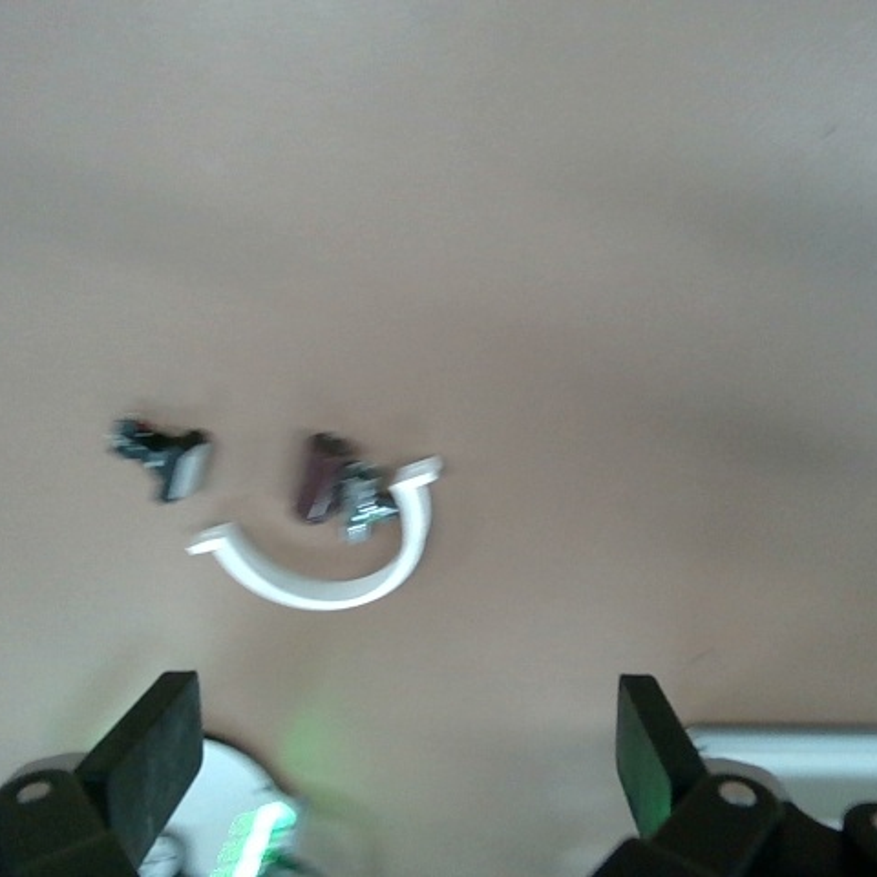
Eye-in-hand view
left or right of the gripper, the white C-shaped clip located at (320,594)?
left
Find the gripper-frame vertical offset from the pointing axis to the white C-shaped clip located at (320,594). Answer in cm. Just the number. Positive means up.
-8.7
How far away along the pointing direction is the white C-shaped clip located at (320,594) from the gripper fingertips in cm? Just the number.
38.1
